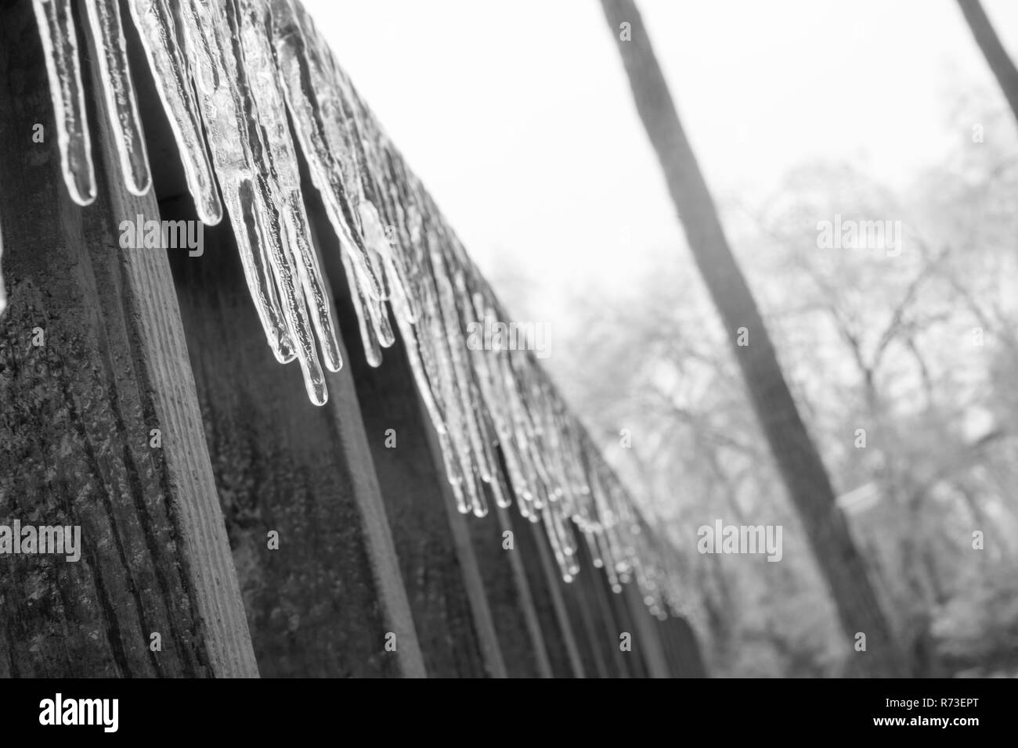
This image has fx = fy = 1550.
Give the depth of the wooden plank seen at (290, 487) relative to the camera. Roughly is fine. 734 millimetres
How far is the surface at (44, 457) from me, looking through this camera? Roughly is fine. 686 millimetres
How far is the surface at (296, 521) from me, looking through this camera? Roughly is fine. 733 millimetres
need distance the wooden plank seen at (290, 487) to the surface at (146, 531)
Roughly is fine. 77 millimetres
